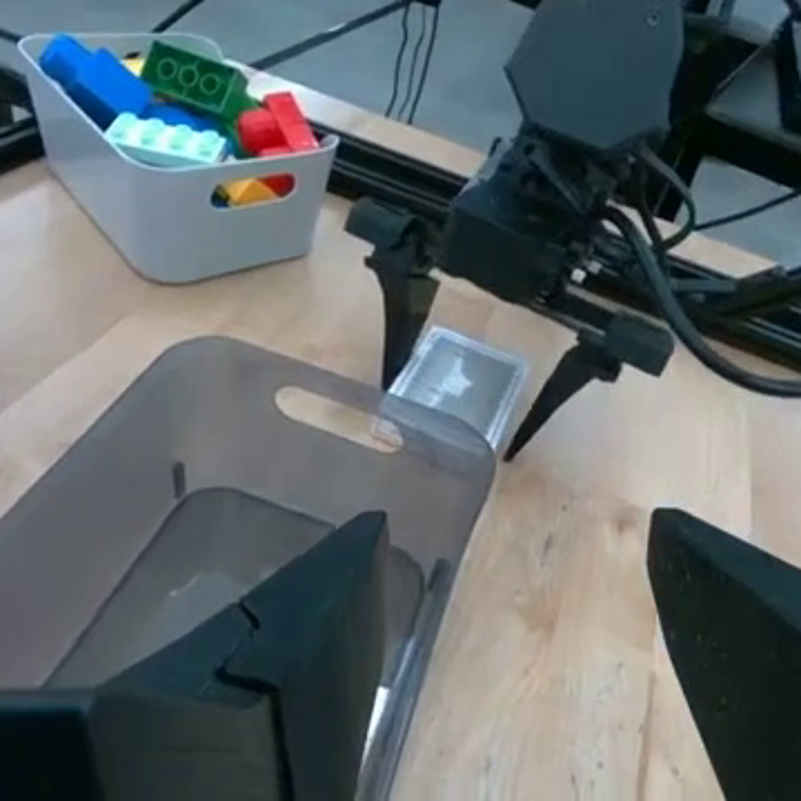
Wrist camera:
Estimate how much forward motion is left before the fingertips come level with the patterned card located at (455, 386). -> Close to 11.8 in.
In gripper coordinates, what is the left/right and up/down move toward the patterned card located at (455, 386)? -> Move the gripper 0.3 in left and 3.0 in down.
